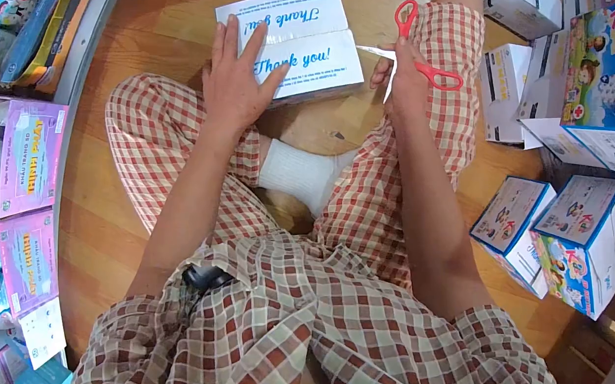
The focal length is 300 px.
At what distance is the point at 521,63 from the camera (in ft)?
1.329

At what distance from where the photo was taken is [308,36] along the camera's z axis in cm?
38.7

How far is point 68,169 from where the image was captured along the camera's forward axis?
54.7cm

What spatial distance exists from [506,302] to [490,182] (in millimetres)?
344

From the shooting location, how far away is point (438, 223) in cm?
34.4

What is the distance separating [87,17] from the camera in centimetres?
36.6

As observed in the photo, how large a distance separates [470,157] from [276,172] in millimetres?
312

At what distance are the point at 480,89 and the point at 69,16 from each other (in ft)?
2.583

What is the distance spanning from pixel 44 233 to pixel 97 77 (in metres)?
0.352

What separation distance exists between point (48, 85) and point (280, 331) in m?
0.536

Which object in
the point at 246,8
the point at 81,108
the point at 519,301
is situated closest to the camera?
the point at 246,8

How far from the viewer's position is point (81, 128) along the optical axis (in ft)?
1.748

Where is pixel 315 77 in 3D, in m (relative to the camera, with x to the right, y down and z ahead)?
(0.011, -0.158, 0.397)

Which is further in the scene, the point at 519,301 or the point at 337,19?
the point at 519,301

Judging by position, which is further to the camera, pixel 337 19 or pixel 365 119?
pixel 365 119

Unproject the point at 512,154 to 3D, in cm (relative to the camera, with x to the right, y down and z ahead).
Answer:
(45.5, -8.4, 55.4)

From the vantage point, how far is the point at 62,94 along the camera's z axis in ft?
1.278

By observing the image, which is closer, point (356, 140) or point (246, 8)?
point (246, 8)

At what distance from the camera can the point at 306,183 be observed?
1.624 ft

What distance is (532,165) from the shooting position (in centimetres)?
55.9

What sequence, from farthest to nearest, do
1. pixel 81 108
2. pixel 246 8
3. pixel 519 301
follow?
pixel 519 301
pixel 81 108
pixel 246 8

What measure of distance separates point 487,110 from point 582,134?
269mm

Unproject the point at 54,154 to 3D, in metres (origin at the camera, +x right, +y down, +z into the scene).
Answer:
(-0.440, -0.068, 0.388)
